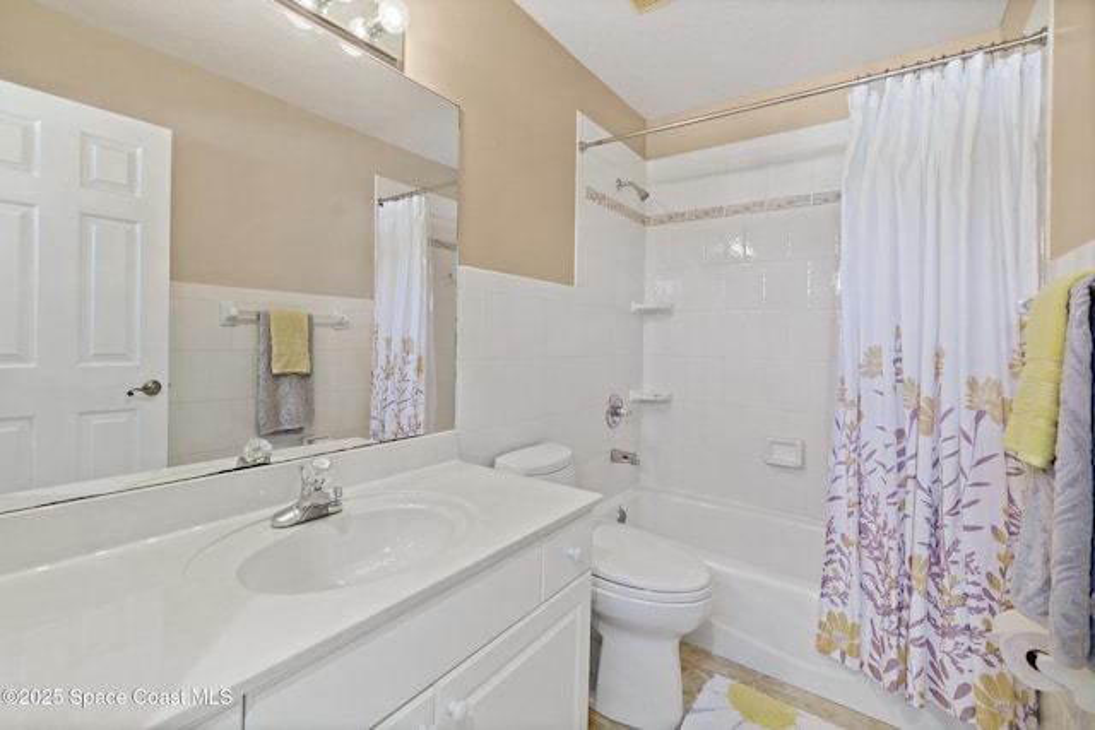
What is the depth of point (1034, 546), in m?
0.813
